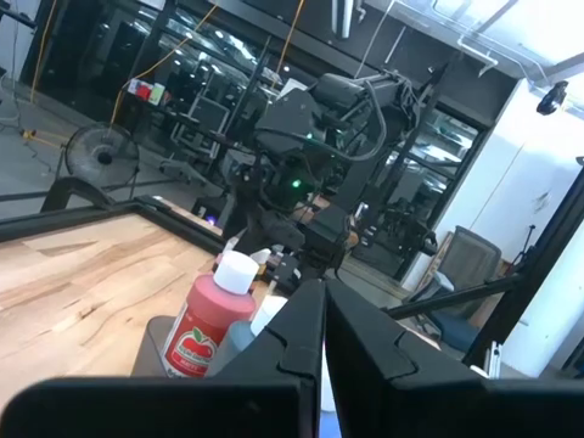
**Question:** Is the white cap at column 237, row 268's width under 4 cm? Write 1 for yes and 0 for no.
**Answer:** 1

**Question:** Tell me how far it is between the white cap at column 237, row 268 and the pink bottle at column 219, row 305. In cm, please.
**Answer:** 3 cm.

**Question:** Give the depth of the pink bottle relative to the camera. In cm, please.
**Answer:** 26 cm.

